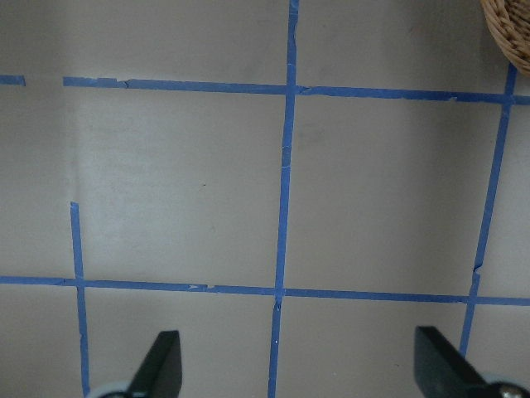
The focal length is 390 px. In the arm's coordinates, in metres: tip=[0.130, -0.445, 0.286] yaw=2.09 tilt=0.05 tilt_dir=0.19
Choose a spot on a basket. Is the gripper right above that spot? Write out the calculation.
Basket: at (507, 16)
Spot straight below the gripper: (281, 208)
Gap right in the picture ≈ 0.198 m
Gap up in the picture ≈ 0.183 m
Picture right, in the arm's axes = (cos(yaw), sin(yaw)) = (cos(2.09), sin(2.09)) = (-0.496, 0.868)
Picture up, in the arm's axes = (-sin(yaw), cos(yaw)) = (-0.868, -0.496)
Move = gap right * picture right + gap up * picture up = 0.198 * (-0.496, 0.868) + 0.183 * (-0.868, -0.496) = (-0.257, 0.081) m
Target = tip + move = (0.130, -0.445) + (-0.257, 0.081) = (-0.127, -0.364) m
Distance to move = sqrt((-0.257)^2 + 0.081^2) = 0.269 m
Lined up (within 0.02 m)? 0.269 >= 0.02, so no
